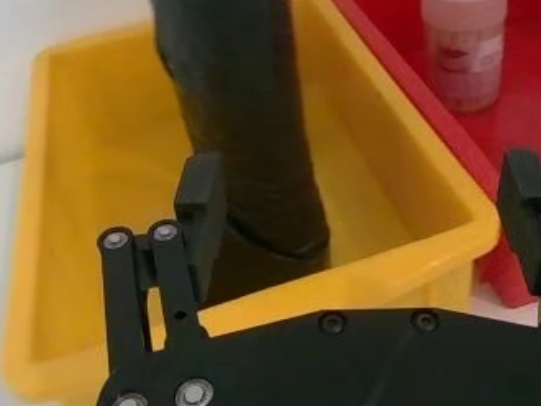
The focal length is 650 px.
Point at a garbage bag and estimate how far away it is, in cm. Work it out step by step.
Position in the image: (238, 100)
Edges: (178, 98), (299, 78)
Apparent size = sqrt((299 - 178)^2 + (98 - 78)^2) = 123 px
True size: about 4.7 cm
Distance = focal length * true size / apparent size = 650 * 4.7 / 123 = 24.8 cm
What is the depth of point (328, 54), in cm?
40.2
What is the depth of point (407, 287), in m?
0.229
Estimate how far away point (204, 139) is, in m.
0.255
